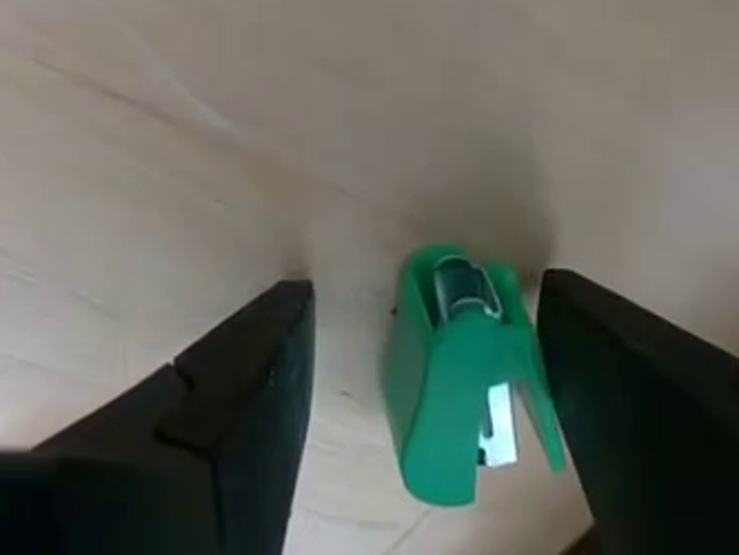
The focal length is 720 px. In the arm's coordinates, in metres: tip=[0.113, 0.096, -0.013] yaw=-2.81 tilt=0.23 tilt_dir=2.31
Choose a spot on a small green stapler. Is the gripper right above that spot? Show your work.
Small green stapler: at (460, 378)
Going straight down, the gripper lands at: (420, 299)
Error right in the image ≈ 0.002 m
Error up in the image ≈ 0.003 m
Image right, in the arm's axes = (cos(yaw), sin(yaw)) = (cos(-2.81), sin(-2.81)) = (-0.946, -0.326)
Image up, in the arm's axes = (-sin(yaw), cos(yaw)) = (0.326, -0.946)
Move = error right × image right + error up × image up = 0.002 × (-0.946, -0.326) + 0.003 × (0.326, -0.946) = (-0.001, -0.003) m
Goal = tip + move = (0.113, 0.096) + (-0.001, -0.003) = (0.112, 0.093) m
Distance to move = √((-0.001)² + (-0.003)²) = 0.003 m
Lined up (within 0.02 m)? 0.003 < 0.02, so yes
